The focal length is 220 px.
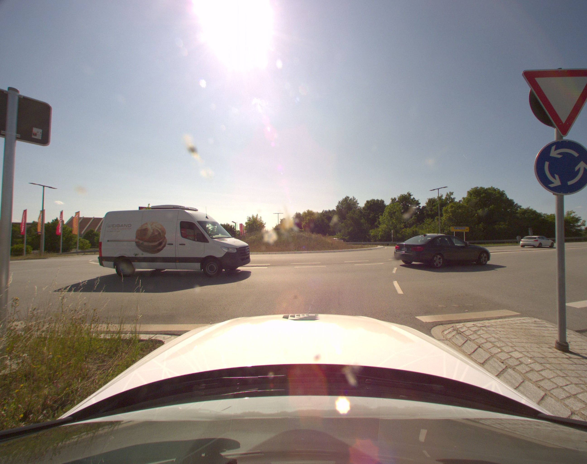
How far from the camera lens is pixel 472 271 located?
828 cm

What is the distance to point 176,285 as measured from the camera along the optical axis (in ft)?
22.2

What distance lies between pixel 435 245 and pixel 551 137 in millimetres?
7838

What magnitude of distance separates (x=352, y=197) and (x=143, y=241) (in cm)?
7086

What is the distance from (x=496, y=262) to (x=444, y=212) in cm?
4063

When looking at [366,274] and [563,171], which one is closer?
[563,171]

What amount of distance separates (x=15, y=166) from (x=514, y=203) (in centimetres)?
7056

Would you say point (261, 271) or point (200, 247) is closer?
point (200, 247)

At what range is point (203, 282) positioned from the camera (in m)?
7.02

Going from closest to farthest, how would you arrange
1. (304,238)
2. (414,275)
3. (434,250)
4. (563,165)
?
(563,165) < (414,275) < (434,250) < (304,238)

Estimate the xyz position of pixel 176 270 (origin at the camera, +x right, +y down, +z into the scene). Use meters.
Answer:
(-5.36, 1.76, 9.74)

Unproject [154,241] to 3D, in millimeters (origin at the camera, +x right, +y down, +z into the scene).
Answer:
(-5409, 389, 8310)

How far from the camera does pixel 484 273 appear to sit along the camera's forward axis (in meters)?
7.91

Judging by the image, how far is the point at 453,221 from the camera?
42378 millimetres

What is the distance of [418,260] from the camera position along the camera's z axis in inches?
359

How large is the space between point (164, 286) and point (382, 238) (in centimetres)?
4505

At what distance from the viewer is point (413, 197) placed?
209ft

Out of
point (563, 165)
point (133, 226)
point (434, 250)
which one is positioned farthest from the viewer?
point (434, 250)

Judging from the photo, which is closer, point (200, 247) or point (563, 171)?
point (563, 171)

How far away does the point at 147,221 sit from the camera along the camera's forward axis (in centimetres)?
846

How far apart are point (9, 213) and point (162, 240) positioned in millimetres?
6394

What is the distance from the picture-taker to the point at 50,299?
210 inches

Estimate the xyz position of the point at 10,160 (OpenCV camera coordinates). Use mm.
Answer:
(-3018, -728, 2310)
